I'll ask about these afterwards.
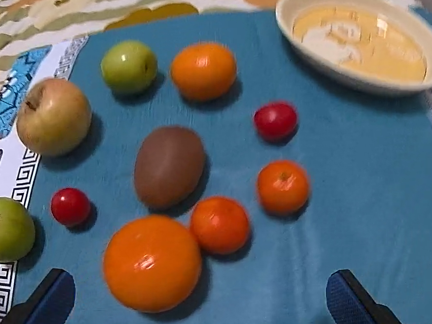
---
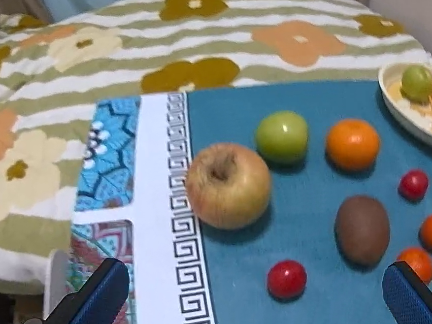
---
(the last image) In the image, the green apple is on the right.
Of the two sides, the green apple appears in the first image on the left.
